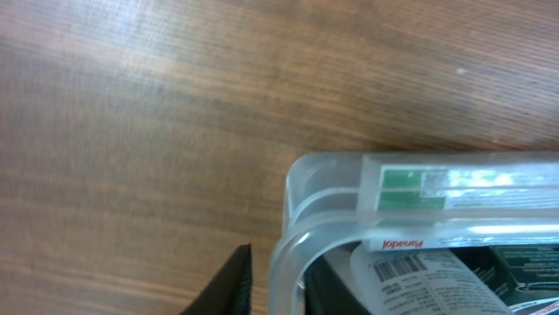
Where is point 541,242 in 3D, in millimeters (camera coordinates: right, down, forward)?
(150, 49, 161)

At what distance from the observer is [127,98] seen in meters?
0.16

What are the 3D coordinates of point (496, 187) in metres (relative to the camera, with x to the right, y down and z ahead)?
(0.113, 0.015, 0.146)

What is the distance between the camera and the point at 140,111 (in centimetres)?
16.2

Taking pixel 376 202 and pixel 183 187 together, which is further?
pixel 183 187

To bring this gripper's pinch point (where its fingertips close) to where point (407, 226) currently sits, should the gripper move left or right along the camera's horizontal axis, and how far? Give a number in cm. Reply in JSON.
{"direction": "right", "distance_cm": 6.8}

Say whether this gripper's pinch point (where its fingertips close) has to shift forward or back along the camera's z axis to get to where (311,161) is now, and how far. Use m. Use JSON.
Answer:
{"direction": "forward", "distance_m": 0.076}

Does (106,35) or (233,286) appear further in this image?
(106,35)

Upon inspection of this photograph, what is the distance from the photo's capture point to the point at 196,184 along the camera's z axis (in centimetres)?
17.6

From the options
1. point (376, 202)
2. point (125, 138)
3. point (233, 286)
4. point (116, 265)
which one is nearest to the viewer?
point (233, 286)

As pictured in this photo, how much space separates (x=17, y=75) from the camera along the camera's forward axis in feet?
0.51

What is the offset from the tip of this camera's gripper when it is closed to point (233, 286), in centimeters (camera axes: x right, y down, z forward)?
(-1.0, -0.3, -2.8)

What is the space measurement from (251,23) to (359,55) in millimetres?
61

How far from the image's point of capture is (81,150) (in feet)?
0.55

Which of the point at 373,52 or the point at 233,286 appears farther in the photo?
the point at 373,52

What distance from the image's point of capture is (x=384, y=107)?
16.6cm

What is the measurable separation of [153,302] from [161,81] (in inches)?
6.03

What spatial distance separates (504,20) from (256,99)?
14.4 centimetres

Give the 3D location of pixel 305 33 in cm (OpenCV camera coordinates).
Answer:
(1.4, -6.7, 15.3)

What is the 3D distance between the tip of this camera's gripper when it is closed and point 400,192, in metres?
0.08

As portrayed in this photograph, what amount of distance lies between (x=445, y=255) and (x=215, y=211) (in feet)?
0.45

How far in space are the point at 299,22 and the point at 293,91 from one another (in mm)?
36

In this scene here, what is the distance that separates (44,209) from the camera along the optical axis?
177 mm

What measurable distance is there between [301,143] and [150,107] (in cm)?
9.0

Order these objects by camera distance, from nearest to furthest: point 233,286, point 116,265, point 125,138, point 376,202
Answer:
point 233,286, point 376,202, point 125,138, point 116,265

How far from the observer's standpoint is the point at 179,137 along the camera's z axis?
167mm

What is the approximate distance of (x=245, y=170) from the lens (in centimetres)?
17.4
